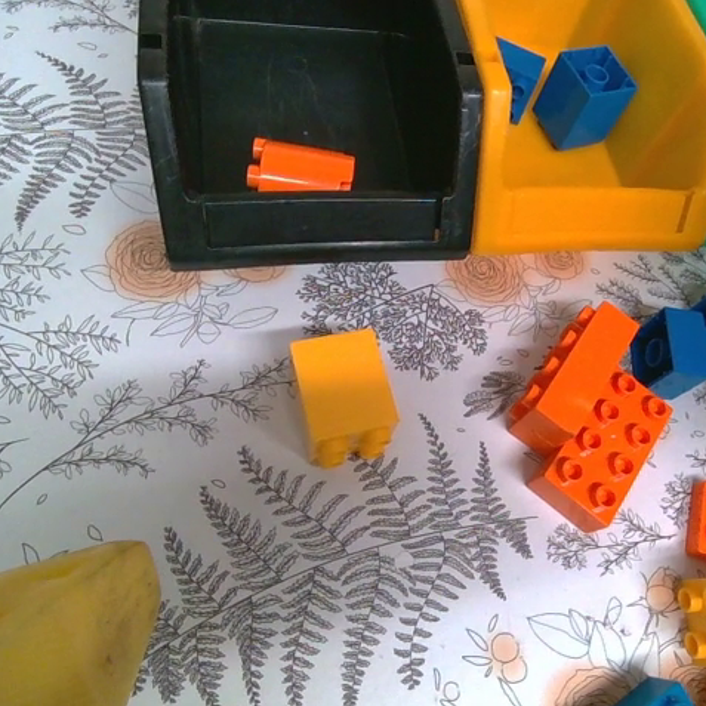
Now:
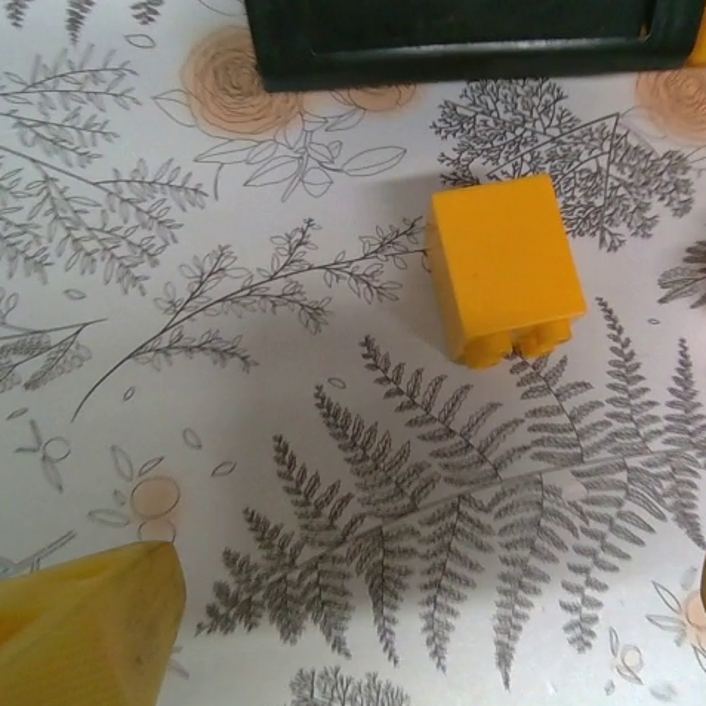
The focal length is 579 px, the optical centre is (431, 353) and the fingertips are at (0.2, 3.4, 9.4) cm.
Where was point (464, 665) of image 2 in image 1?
out of view
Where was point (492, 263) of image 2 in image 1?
[332, 388]
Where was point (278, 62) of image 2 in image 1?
[182, 253]
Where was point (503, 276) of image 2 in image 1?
[340, 397]
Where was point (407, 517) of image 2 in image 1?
[272, 587]
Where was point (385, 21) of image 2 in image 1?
[258, 228]
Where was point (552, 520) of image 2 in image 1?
[387, 583]
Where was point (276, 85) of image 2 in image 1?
[179, 266]
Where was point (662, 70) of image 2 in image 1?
[456, 258]
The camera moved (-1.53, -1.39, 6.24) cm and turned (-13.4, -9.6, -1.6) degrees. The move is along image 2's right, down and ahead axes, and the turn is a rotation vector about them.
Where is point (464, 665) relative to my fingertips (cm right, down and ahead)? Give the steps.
Match in image 1: out of view, so can't triangulate
Depth ≈ 15.4 cm
Right of the camera = (x - centre x) · depth / focal length = (464 - 431) · 15.4 / 579 = 0.9 cm
Down from the camera = (y - centre y) · depth / focal length = (665 - 353) · 15.4 / 579 = 8.3 cm
Offset = (right, down, depth) - fingertips = (0.9, 8.3, 15.4) - (0.2, 3.4, 9.4) = (0.7, 4.9, 6.0) cm
Between the fingers? no
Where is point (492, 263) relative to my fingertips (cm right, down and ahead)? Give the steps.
Match in image 1: (332, 388)
Lens distortion: small
Corrected for the turn = (332, 388) rotated by (13.4, 9.6, 1.6) degrees = (431, 250)
Shift in x = 431 - 492 = -61 px
Pixels from centre = 431 - 431 = 0 px
Depth = (focal length · move right - pixels from centre · move ahead) / shift = (579 · (-1.53) - 0 · 6.24) / (-61) = (-885.87 - 0) / (-61) = -885.87 / (-61) = 14.5 cm
Right of the camera = (x - centre x) · depth / focal length = (492 - 431) · 14.5 / 579 = 1.5 cm
Down from the camera = (y - centre y) · depth / focal length = (263 - 353) · 14.5 / 579 = -2.3 cm
Offset = (right, down, depth) - fingertips = (1.5, -2.3, 14.5) - (0.2, 3.4, 9.4) = (1.3, -5.7, 5.1) cm
Between the fingers? no
